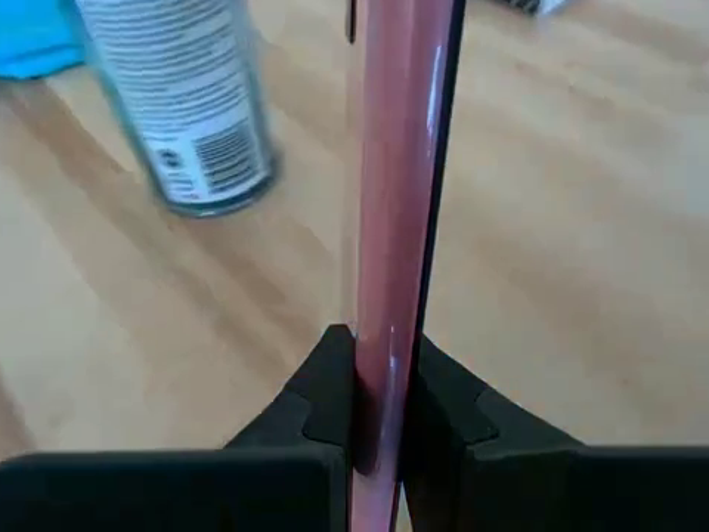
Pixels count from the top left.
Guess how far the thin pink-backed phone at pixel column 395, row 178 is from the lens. 6.7 cm
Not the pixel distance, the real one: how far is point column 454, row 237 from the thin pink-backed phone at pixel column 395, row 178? 15.5 cm
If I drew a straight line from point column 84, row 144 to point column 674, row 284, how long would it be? 29.5 cm
